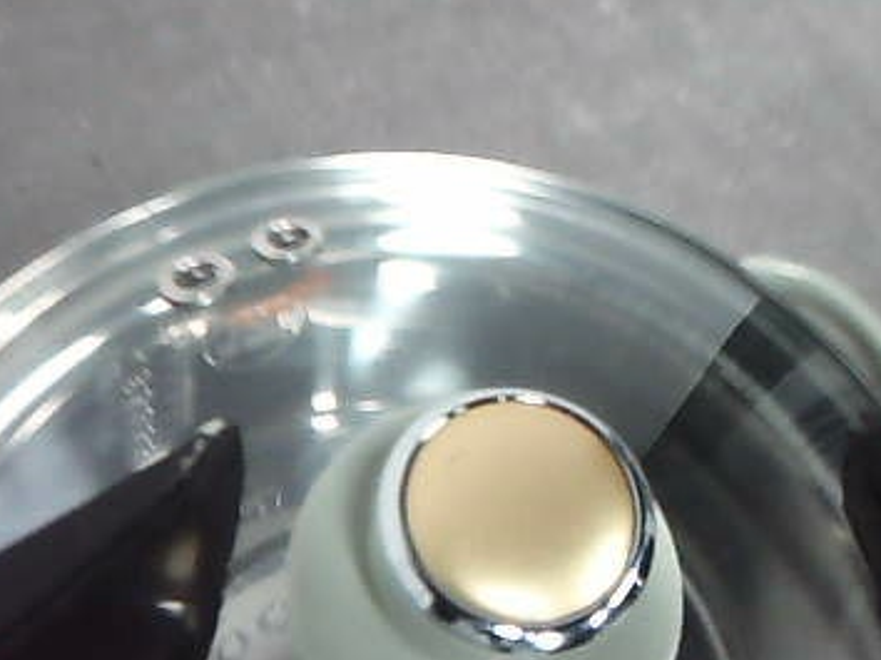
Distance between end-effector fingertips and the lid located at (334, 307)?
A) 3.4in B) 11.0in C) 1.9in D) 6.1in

D

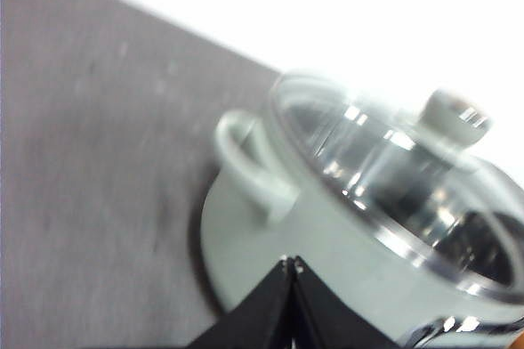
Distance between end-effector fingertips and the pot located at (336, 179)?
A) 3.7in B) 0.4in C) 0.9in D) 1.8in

A

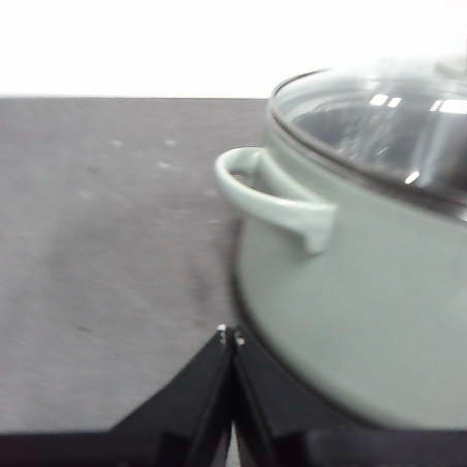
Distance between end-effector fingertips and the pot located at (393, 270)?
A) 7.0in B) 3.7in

B

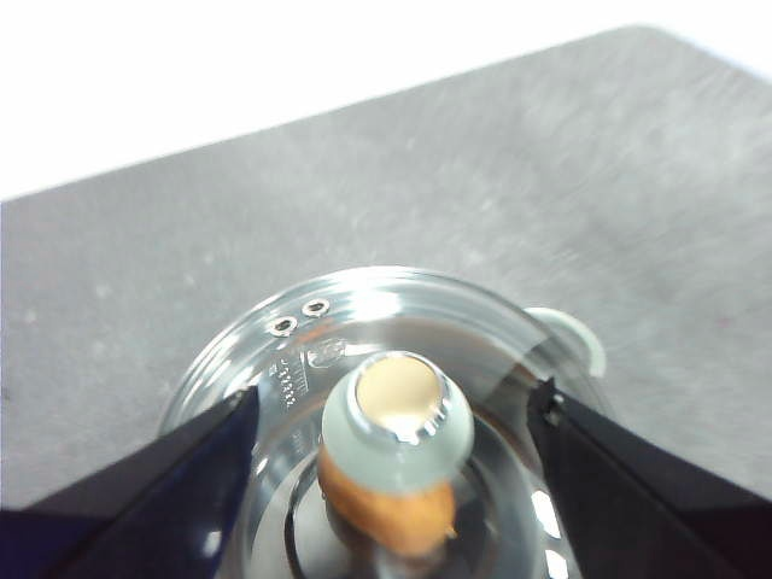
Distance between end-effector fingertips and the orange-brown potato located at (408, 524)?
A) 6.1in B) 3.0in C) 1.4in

A

